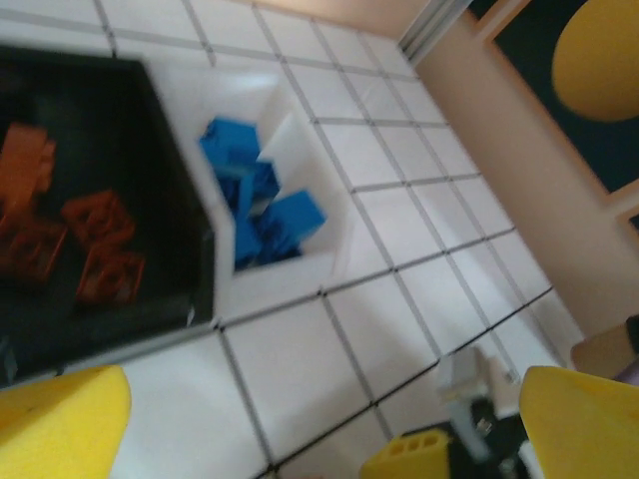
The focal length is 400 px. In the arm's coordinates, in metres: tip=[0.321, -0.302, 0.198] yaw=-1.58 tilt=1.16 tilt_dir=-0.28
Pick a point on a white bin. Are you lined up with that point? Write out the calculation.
White bin: at (300, 135)
Going straight down, the gripper lands at: (148, 463)
Offset right in the picture ~ 0.048 m
Offset up in the picture ~ 0.237 m
Picture right, in the arm's axes = (cos(yaw), sin(yaw)) = (cos(-1.58), sin(-1.58)) = (-0.009, -1.000)
Picture up, in the arm's axes = (-sin(yaw), cos(yaw)) = (1.000, -0.009)
Move = offset right * picture right + offset up * picture up = 0.048 * (-0.009, -1.000) + 0.237 * (1.000, -0.009) = (0.237, -0.050) m
Goal = tip + move = (0.321, -0.302) + (0.237, -0.050) = (0.558, -0.352) m
Distance to move = sqrt(0.237**2 + (-0.050)**2) = 0.242 m
Lined up (within 0.02 m)? 0.242 >= 0.02, so no
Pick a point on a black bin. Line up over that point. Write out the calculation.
Black bin: at (130, 129)
Going straight down, the gripper lands at: (148, 463)
Offset right in the picture ~ -0.072 m
Offset up in the picture ~ 0.200 m
Picture right, in the arm's axes = (cos(yaw), sin(yaw)) = (cos(-1.58), sin(-1.58)) = (-0.009, -1.000)
Picture up, in the arm's axes = (-sin(yaw), cos(yaw)) = (1.000, -0.009)
Move = offset right * picture right + offset up * picture up = -0.072 * (-0.009, -1.000) + 0.200 * (1.000, -0.009) = (0.201, 0.070) m
Goal = tip + move = (0.321, -0.302) + (0.201, 0.070) = (0.522, -0.232) m
Distance to move = sqrt(0.201**2 + 0.070**2) = 0.213 m
Lined up before the move (within 0.02 m)? 0.213 >= 0.02, so no
